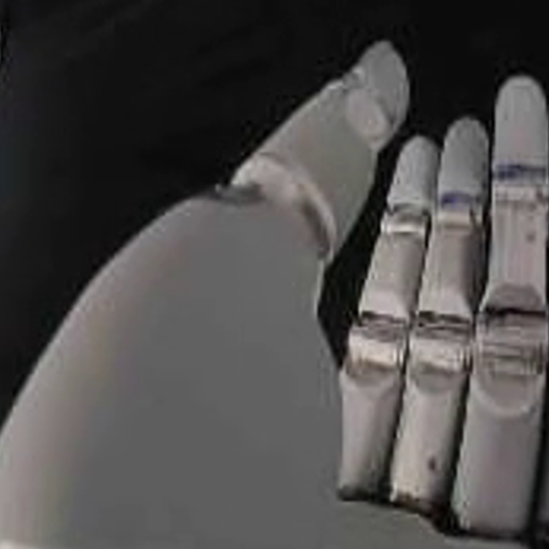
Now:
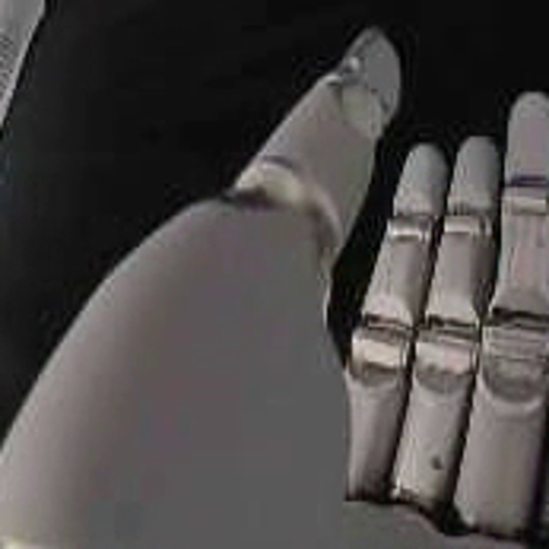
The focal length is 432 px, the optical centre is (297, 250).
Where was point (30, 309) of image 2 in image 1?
[1, 351]
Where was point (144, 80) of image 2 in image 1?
[100, 115]
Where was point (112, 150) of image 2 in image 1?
[73, 186]
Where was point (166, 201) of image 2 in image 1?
[128, 227]
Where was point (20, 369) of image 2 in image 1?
out of view
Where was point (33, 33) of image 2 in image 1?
out of view
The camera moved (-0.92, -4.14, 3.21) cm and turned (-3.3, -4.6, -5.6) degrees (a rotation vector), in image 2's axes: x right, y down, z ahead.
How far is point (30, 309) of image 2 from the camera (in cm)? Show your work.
Match in image 1: (1, 351)
Lens distortion: too large to triangulate
Depth ≈ 101.7 cm
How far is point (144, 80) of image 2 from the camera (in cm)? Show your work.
Match in image 1: (100, 115)
Lens distortion: too large to triangulate
Depth ≈ 103.6 cm
